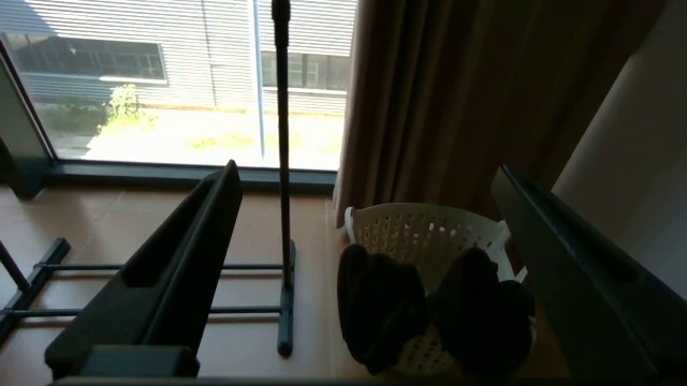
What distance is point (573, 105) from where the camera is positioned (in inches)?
42.92

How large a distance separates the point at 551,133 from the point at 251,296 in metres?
1.144

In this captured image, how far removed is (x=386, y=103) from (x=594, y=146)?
0.692 m

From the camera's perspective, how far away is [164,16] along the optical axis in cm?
117.8

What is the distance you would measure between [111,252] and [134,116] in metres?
0.547

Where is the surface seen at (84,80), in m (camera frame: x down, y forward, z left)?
(-0.428, 1.296, 0.975)

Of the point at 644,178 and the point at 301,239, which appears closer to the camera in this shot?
the point at 644,178

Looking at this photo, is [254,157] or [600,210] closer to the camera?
[600,210]

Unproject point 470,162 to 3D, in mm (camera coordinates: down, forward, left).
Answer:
(-106, 1174, -441)

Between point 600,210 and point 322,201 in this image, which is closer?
point 600,210

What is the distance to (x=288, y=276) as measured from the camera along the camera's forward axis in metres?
1.094

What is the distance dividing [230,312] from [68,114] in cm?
105.1

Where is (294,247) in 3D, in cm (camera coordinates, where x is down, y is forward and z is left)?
(21.1, 135.8, 18.1)

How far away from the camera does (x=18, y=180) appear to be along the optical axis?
1.309m

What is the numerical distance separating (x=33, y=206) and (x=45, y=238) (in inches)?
8.49

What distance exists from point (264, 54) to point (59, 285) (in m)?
1.060

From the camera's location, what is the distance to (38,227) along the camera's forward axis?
1310 millimetres

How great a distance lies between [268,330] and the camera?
1.097 metres

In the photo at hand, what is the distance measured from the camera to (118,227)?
4.449 feet

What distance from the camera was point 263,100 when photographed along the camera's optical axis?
1373 millimetres

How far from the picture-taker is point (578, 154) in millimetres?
1178
